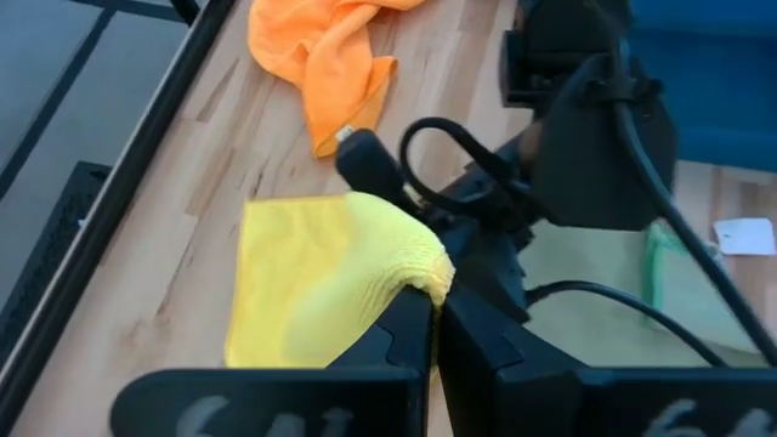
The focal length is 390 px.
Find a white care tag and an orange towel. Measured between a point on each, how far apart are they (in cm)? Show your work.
White care tag: at (746, 234), depth: about 37.5 cm
Orange towel: at (308, 38), depth: about 48.7 cm
Gap across the image: about 50.6 cm
Depth gap = 48.7 - 37.5 = 11.2 cm
Straight-line distance = sqrt(gap across the image^2 + depth gap^2) = sqrt(50.6^2 + 11.2^2) = 51.8 cm
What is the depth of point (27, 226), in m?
1.440
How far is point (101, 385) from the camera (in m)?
0.400
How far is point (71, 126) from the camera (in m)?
1.544
